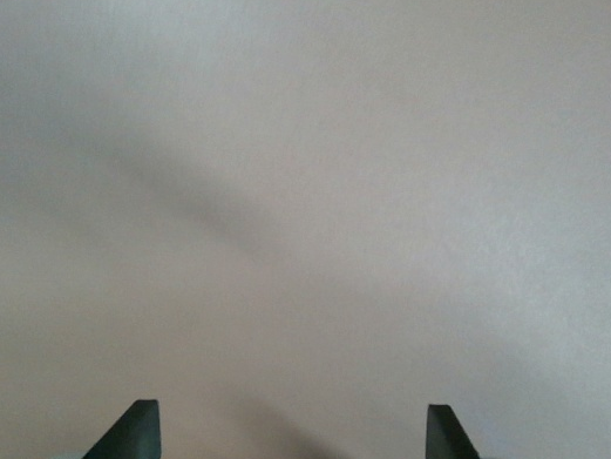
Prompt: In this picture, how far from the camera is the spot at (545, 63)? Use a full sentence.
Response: The camera is separated from the spot at (545, 63) by 12.1 inches.

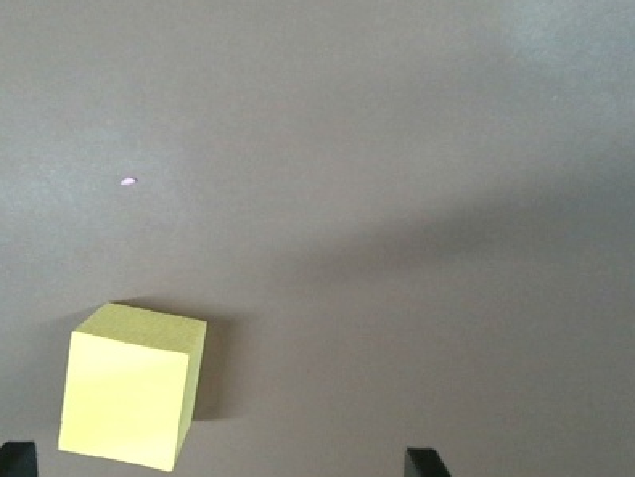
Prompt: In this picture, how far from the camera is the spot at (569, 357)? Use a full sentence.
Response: The camera is separated from the spot at (569, 357) by 14.5 inches.

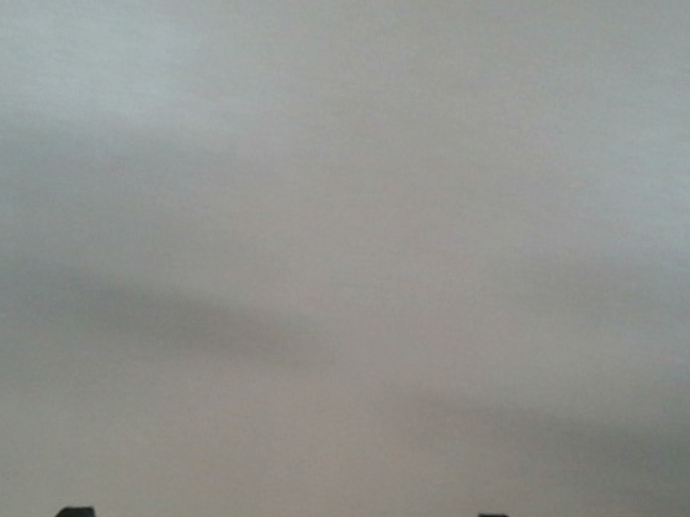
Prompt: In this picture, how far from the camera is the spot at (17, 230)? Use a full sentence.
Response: The camera is separated from the spot at (17, 230) by 14.4 inches.

